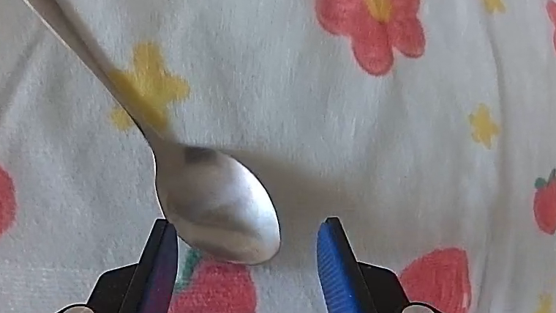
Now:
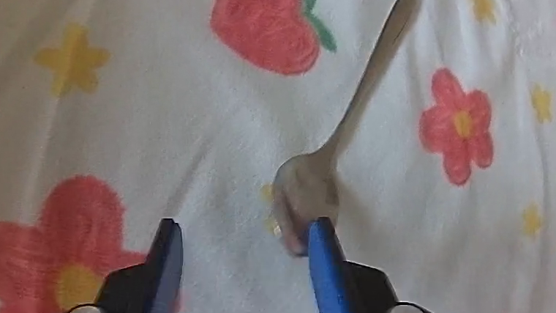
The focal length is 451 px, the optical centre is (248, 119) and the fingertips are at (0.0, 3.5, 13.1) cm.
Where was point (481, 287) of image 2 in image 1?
[417, 203]
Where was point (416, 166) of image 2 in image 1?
[312, 51]
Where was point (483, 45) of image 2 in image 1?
out of view
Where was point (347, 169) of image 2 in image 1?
[216, 54]
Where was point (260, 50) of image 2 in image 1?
out of view
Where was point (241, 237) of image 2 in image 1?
[81, 132]
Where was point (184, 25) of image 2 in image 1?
out of view
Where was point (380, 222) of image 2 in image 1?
[263, 117]
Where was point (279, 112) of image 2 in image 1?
out of view
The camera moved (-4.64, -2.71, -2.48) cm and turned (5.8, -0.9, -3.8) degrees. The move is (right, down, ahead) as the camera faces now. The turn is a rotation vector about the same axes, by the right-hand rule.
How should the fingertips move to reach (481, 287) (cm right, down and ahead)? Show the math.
Same point in image 1: (417, 203)
Lens distortion: too large to triangulate
Depth by eye ~ 18.9 cm
Right of the camera ~ 11.4 cm
Down from the camera ~ 8.2 cm
Offset = (right, down, depth) - fingertips = (11.4, 8.2, 18.9) - (0.0, 3.5, 13.1) = (11.4, 4.7, 5.8) cm
Between the fingers? no
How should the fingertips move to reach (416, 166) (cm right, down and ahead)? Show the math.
Same point in image 1: (312, 51)
Lens distortion: too large to triangulate
Depth by eye ~ 18.8 cm
Right of the camera ~ 7.4 cm
Down from the camera ~ 2.1 cm
Offset = (right, down, depth) - fingertips = (7.4, 2.1, 18.8) - (0.0, 3.5, 13.1) = (7.4, -1.4, 5.7) cm
Between the fingers? no
